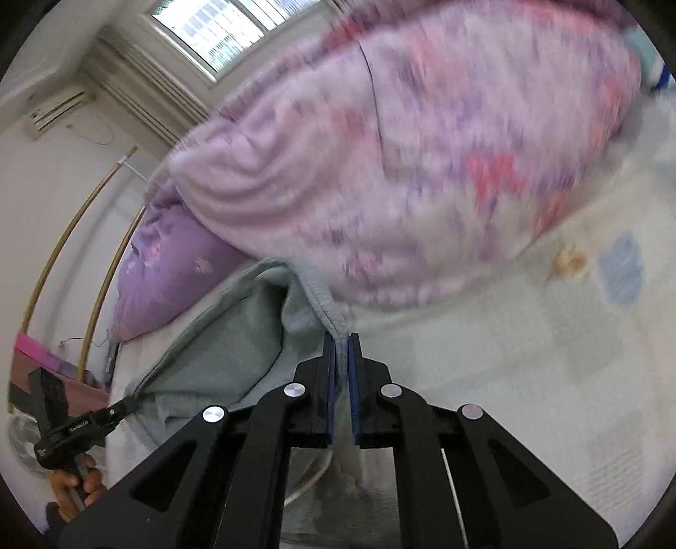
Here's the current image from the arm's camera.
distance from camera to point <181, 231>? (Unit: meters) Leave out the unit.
0.487
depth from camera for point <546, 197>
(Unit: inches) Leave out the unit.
6.8
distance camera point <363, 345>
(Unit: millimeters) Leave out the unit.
238
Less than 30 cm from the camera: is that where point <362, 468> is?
yep
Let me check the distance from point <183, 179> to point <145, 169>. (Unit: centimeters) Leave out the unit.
254.1
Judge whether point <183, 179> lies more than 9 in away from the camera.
yep
